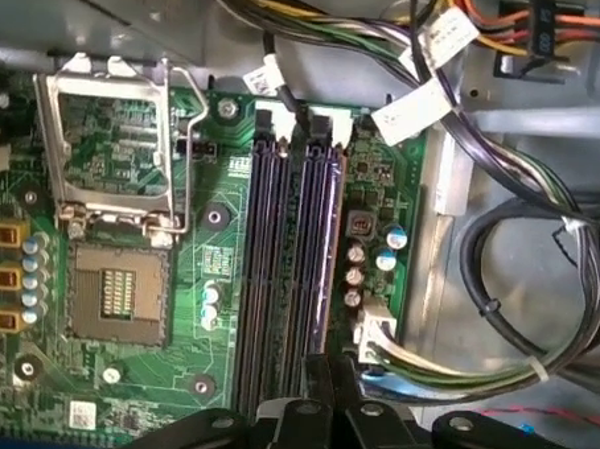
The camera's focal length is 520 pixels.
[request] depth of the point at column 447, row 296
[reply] ~22.9 cm
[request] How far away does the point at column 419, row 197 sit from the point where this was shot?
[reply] ~21.2 cm
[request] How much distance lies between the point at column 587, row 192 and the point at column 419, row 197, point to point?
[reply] ~6.7 cm
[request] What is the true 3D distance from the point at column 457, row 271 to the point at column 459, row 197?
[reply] ~3.4 cm
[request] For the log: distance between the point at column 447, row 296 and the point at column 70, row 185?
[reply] ~16.2 cm
